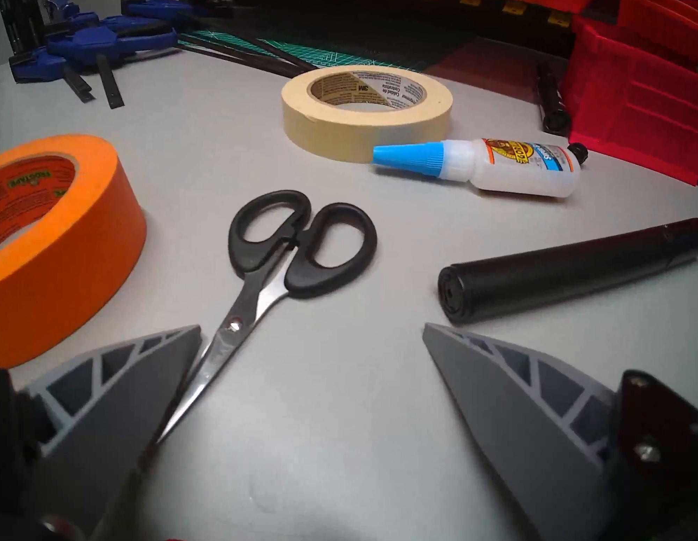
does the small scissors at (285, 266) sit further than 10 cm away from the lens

Yes

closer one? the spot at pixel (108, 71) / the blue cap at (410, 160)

The blue cap at (410, 160)

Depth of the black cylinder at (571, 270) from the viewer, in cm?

13 cm

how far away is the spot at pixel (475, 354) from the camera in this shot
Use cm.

9 cm

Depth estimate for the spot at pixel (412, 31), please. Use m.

0.45 m

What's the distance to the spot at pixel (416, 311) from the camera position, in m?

0.13 m

